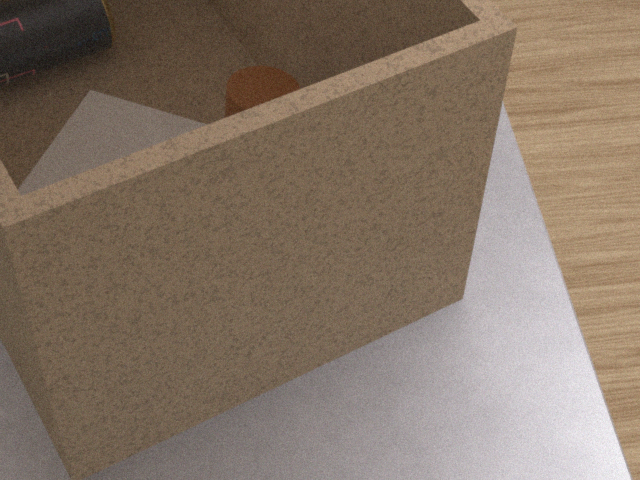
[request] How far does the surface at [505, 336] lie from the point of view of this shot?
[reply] About 736 mm from the camera.
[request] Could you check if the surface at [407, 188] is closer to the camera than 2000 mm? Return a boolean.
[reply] True
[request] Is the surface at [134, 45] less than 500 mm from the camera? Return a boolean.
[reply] False
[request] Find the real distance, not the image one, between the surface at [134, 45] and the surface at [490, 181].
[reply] Straight line: 280 mm.
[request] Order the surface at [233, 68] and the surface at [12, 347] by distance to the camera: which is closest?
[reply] The nearer one is the surface at [12, 347].
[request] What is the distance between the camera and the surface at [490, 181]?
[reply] 816 mm from the camera.
